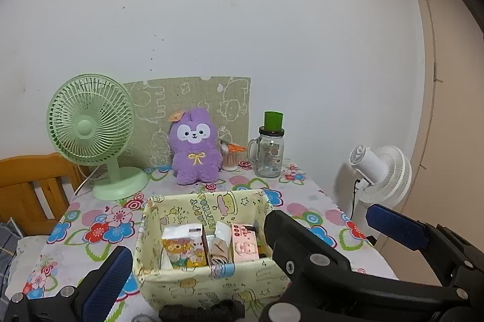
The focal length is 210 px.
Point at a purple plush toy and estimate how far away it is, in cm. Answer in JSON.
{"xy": [194, 146], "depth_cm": 54.7}
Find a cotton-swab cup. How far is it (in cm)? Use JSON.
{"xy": [231, 156], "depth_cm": 61.6}
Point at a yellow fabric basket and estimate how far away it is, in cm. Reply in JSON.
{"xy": [215, 285], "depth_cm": 22.8}
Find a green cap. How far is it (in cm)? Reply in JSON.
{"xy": [273, 122], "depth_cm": 52.9}
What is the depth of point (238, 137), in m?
0.68
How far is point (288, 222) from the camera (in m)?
0.09
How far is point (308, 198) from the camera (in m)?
0.50
